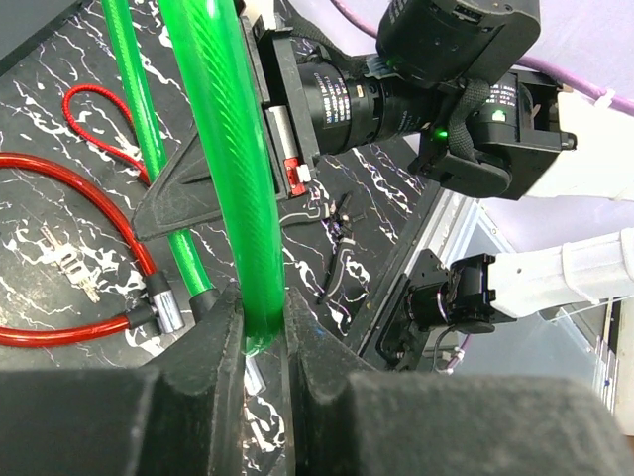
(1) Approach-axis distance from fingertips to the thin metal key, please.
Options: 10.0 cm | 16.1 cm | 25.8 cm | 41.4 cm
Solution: 16.1 cm
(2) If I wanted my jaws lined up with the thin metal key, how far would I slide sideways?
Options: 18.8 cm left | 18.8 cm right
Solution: 18.8 cm left
